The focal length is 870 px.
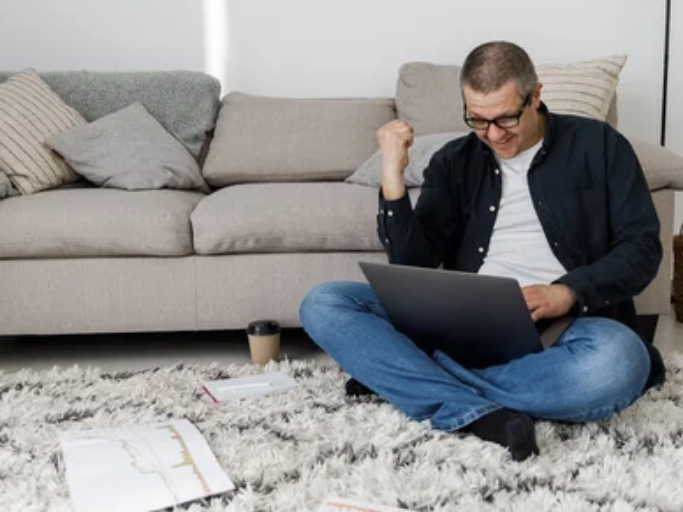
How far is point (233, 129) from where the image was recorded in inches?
116

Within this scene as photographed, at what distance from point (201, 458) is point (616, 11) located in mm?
2500

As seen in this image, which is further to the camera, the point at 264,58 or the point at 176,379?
the point at 264,58

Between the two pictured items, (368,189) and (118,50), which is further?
(118,50)

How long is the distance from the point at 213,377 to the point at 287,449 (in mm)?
598

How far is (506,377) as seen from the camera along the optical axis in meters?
1.67

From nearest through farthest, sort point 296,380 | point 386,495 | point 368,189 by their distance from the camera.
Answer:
point 386,495
point 296,380
point 368,189

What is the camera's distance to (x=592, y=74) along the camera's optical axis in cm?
271

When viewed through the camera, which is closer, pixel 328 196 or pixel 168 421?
pixel 168 421

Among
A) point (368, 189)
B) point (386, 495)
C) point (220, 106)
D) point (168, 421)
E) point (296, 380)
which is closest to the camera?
point (386, 495)

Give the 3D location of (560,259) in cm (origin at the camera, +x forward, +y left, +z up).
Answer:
(179, -46, -1)

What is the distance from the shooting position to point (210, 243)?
2351 millimetres

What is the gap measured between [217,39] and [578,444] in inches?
88.6

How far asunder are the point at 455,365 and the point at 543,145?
500 mm

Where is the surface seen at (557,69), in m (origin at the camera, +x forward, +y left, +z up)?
(2.74, -0.70, 0.60)

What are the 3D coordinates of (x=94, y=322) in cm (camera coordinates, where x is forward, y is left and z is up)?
(240, 66, -18)

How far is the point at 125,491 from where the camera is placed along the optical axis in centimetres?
144

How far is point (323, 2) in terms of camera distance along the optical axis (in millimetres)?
3274

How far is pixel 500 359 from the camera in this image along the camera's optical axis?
5.66 feet

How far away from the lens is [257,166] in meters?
2.85

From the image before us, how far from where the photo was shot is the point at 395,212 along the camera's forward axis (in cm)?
179

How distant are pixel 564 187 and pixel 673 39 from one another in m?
1.85

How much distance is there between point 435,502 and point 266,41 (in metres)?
2.31
